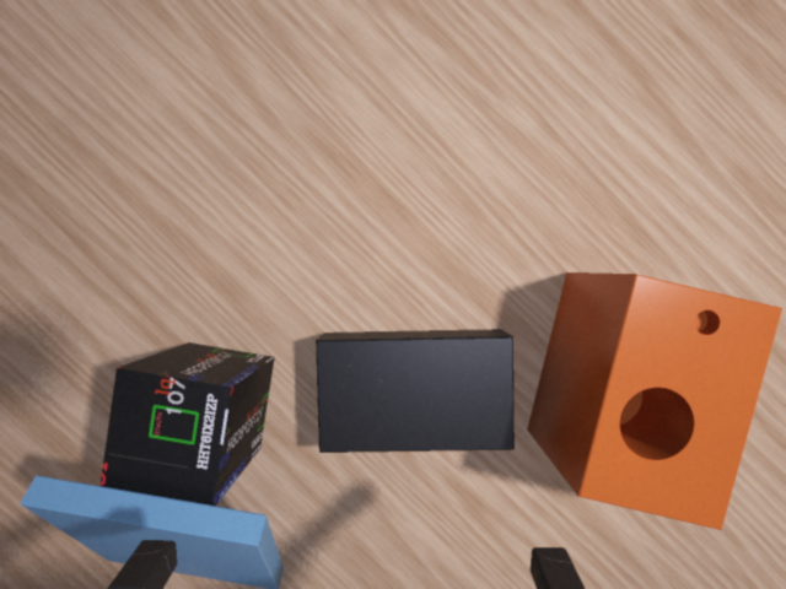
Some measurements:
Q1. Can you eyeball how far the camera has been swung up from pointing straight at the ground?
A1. 3°

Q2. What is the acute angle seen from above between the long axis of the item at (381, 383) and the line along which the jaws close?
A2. 2°

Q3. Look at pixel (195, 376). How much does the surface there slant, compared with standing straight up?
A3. 2°

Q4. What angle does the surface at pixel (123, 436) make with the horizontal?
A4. 0°

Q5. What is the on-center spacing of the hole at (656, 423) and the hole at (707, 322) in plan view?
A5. 4.0 cm

